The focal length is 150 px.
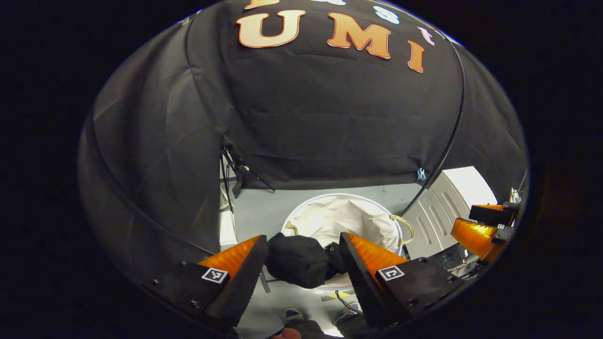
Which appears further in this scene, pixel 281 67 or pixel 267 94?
pixel 267 94

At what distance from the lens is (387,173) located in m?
1.03

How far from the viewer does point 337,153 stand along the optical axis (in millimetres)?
926

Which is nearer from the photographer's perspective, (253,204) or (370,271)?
(370,271)

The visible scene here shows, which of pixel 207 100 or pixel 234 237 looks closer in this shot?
pixel 207 100

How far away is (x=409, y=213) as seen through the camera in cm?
65.5

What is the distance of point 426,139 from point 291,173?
1.00 m

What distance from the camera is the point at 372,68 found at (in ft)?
1.65

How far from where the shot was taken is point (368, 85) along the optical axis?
0.58m

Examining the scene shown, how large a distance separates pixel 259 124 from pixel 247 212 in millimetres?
655

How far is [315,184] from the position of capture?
1.12m

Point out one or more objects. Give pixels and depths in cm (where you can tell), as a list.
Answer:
- round white laundry hamper [351,200]
- grey floor [254,212]: 96.2 cm
- black clothes [297,261]
- thin stand [231,165]: 85.9 cm

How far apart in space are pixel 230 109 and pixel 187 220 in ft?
2.25

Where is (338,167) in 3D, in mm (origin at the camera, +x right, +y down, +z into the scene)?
(255, -35, 1009)

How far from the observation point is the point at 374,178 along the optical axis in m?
1.08

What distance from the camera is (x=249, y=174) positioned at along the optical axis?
1.00 meters

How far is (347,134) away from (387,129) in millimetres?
245

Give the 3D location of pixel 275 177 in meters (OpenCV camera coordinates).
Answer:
(-0.185, 0.044, 1.062)
